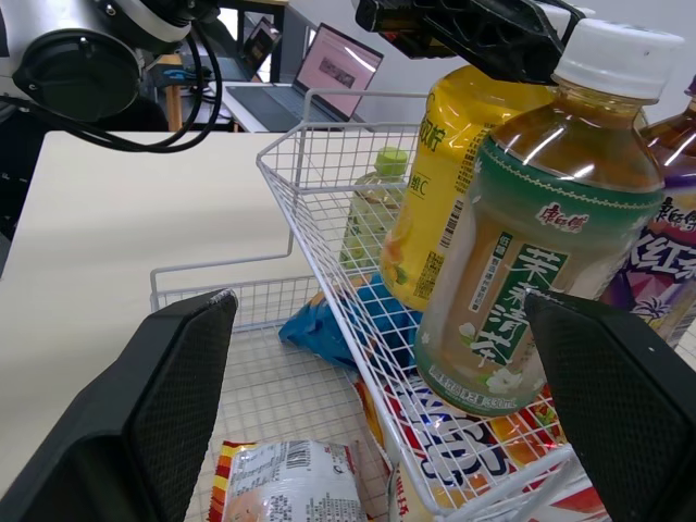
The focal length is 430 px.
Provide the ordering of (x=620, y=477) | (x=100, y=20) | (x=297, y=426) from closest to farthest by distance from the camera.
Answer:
1. (x=620, y=477)
2. (x=100, y=20)
3. (x=297, y=426)

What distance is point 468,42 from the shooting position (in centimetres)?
16.3

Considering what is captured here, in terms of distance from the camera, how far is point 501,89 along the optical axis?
17.7 cm

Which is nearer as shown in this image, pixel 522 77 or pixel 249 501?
pixel 522 77

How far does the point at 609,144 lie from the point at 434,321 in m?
0.09

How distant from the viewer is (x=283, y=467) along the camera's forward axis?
0.26 metres

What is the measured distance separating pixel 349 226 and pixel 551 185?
0.30m

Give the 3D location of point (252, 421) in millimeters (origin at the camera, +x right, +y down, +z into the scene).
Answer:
(-74, 120, 321)

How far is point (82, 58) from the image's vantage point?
0.24m

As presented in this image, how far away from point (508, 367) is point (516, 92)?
0.11m

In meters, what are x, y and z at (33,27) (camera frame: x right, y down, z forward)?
(-0.175, -0.129, 0.233)

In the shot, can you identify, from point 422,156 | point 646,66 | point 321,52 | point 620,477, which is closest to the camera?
point 620,477

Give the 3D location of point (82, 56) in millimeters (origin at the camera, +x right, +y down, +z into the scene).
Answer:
(-153, -118, 241)

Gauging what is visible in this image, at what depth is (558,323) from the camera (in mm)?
88

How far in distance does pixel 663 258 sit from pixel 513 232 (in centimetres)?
7.9

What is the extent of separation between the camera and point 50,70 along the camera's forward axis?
9.38 inches

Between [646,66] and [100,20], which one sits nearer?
[646,66]

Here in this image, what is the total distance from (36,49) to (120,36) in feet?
0.15

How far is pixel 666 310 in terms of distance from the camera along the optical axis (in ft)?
0.58

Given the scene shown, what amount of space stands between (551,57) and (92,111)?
26.1 centimetres

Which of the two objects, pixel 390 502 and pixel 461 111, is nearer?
pixel 461 111

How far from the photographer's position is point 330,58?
3.911 feet

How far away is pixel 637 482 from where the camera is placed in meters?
0.07
